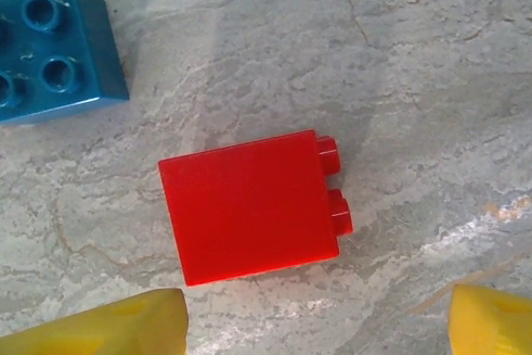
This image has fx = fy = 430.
Q1. If the blue lego near (x=39, y=52) gets towed away from the middle of the image, which side goes first, right or left?
A1. Left

Q2. If the blue lego near (x=39, y=52) drifted to the left in the image, would it gain clearance from the red lego near (x=247, y=206)?
A2. Yes

Q3. If the items were numbered upward starting from the bottom of the picture, which of the red lego near (x=247, y=206) or the blue lego near (x=39, y=52) gets the smaller number?
A3. The red lego

